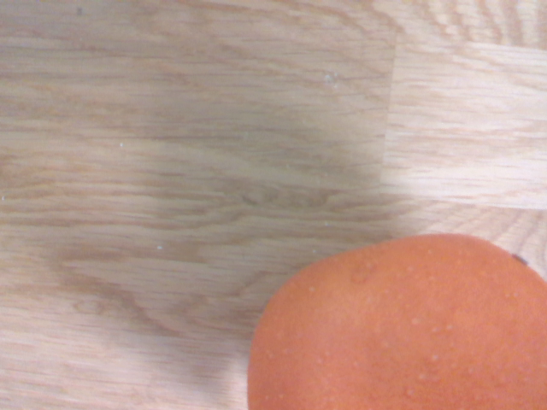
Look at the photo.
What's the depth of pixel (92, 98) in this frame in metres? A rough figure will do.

0.15 meters

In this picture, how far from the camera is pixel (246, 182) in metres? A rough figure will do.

0.16 meters

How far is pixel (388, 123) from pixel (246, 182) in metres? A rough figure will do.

0.05 meters

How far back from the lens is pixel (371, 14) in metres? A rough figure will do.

0.15 meters

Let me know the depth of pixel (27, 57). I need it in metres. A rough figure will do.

0.15 meters

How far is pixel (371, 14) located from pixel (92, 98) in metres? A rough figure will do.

0.08 meters

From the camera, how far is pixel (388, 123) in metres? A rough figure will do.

0.15 meters

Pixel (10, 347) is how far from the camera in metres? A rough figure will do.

0.16 meters

